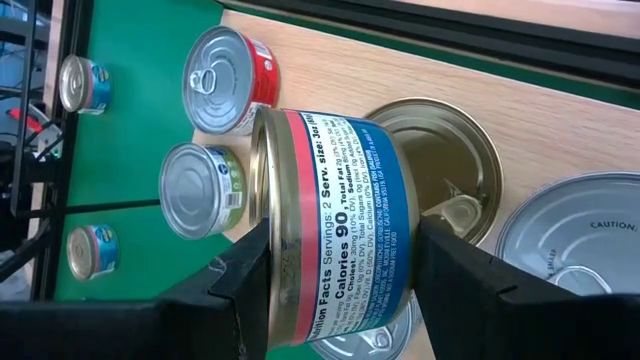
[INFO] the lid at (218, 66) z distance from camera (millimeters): 260
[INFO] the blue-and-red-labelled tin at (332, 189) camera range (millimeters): 90
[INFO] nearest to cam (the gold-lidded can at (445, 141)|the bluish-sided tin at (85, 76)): gold-lidded can
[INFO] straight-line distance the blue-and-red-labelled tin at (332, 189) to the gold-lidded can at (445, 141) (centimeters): 11.2
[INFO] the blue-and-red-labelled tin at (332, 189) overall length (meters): 0.071
